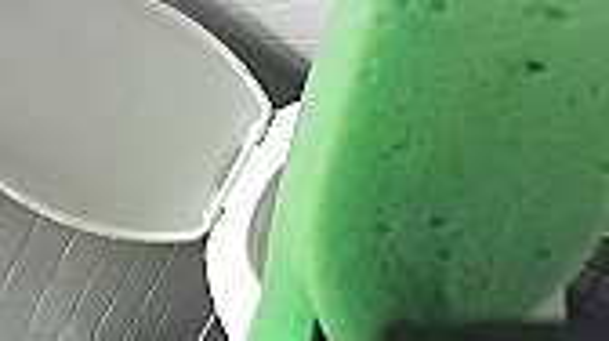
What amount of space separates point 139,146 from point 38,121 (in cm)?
14.3

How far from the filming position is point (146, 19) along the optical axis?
0.518m

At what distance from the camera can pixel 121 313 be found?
2.779 ft

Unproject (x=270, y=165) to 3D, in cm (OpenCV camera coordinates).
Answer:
(-4.1, -1.4, 50.9)

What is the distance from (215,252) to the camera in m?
0.520

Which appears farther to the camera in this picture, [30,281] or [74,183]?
[30,281]

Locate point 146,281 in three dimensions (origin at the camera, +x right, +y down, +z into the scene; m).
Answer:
(-0.404, 0.292, 0.855)

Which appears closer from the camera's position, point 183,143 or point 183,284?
point 183,143

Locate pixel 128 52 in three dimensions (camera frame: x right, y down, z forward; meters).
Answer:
(-0.272, -0.197, 0.513)

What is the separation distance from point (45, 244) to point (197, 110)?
1.630ft

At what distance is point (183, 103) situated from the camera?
565 millimetres

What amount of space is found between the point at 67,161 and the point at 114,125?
0.297 feet

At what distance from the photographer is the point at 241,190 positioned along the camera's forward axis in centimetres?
54.3

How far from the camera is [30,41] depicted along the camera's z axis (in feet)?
1.470

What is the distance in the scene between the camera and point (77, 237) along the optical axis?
0.734m

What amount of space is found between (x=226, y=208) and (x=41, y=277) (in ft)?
1.735

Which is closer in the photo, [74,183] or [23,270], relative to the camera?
[74,183]

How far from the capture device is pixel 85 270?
2.516 feet

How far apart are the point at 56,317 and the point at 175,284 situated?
280mm

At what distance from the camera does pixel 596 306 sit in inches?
19.81

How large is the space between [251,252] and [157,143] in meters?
0.257
